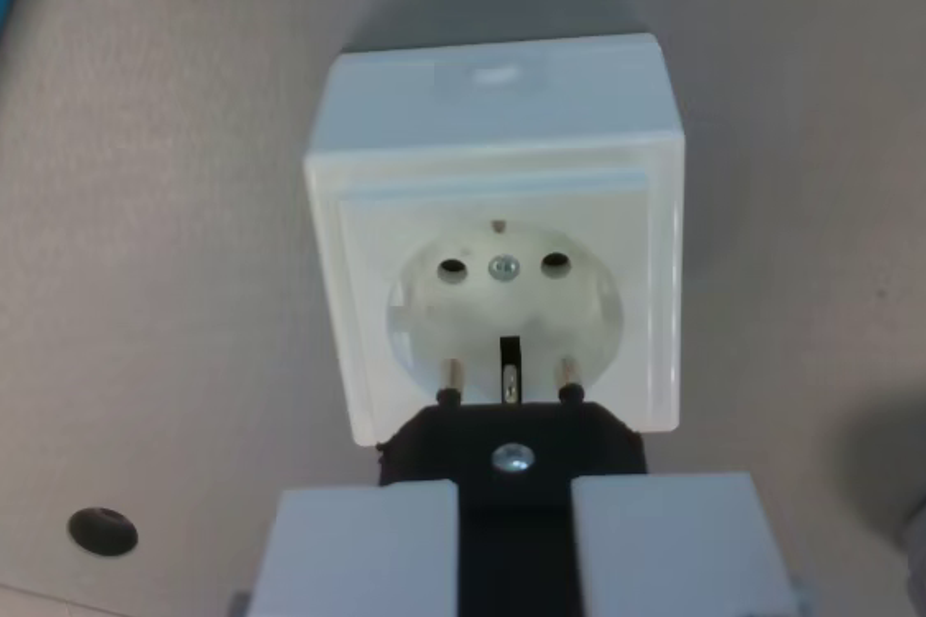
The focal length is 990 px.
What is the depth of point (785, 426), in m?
0.24
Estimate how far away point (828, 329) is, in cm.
22.9
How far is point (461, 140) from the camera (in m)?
0.16
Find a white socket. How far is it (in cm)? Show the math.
Pixel: (463, 165)
Edge pixels: (320, 249), (680, 231)
Size in pixels = √((680 - 320)² + (249 - 231)²) = 360 px
Actual size ≈ 5.9 cm
Depth = focal length · actual size / size in pixels = 990 · 5.9 / 360 = 16.2 cm
